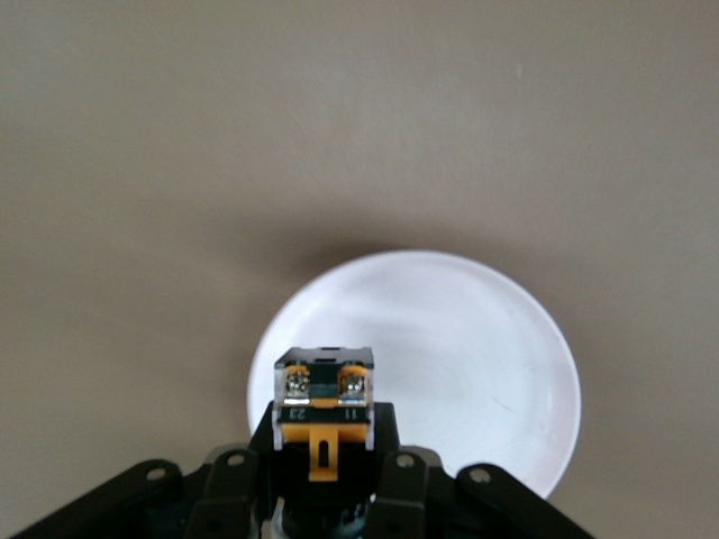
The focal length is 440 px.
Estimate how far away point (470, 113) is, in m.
0.233
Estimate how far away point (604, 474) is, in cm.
26.5
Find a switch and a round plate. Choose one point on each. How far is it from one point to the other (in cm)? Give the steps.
Switch: pixel (325, 412), depth ≈ 12.0 cm
Round plate: pixel (472, 348), depth ≈ 24.9 cm
Offset across the image ≈ 7.4 cm
Depth offset = 24.9 − 12.0 = 12.9 cm
Distance = √(offset across the image² + depth offset²) = √(7.4² + 12.9²) = 14.9 cm
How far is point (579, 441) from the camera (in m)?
0.262
